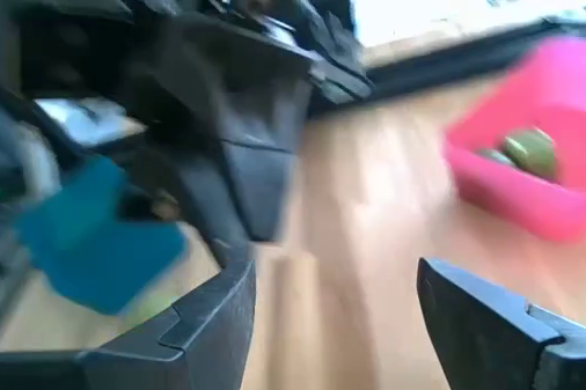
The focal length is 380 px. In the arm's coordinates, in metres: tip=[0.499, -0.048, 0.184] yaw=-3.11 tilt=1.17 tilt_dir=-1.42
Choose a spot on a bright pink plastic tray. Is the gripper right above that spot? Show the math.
Bright pink plastic tray: pixel (583, 92)
Going straight down, the gripper lands: below the image
Offset right in the image ~ 0.232 m
Offset up in the image ~ 0.287 m
Image right, in the arm's axes = (cos(yaw), sin(yaw)) = (cos(-3.11), sin(-3.11)) = (-1.000, -0.032)
Image up, in the arm's axes = (-sin(yaw), cos(yaw)) = (0.032, -1.000)
Move = offset right * image right + offset up * image up = 0.232 * (-1.000, -0.032) + 0.287 * (0.032, -1.000) = (-0.223, -0.294) m
New position = tip + move = (0.499, -0.048) + (-0.223, -0.294) = (0.276, -0.342) m
Length of the move = sqrt((-0.223)**2 + (-0.294)**2) = 0.369 m
Lined up (within 0.02 m)? 0.369 >= 0.02, so no
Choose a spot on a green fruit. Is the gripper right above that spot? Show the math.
Green fruit: pixel (528, 146)
Going straight down, the gripper lands: below the image
Offset right in the image ~ 0.145 m
Offset up in the image ~ 0.203 m
Image right, in the arm's axes = (cos(yaw), sin(yaw)) = (cos(-3.11), sin(-3.11)) = (-1.000, -0.032)
Image up, in the arm's axes = (-sin(yaw), cos(yaw)) = (0.032, -1.000)
Move = offset right * image right + offset up * image up = 0.145 * (-1.000, -0.032) + 0.203 * (0.032, -1.000) = (-0.139, -0.208) m
New position = tip + move = (0.499, -0.048) + (-0.139, -0.208) = (0.360, -0.256) m
Length of the move = sqrt((-0.139)**2 + (-0.208)**2) = 0.250 m
Lined up (within 0.02 m)? 0.250 >= 0.02, so no
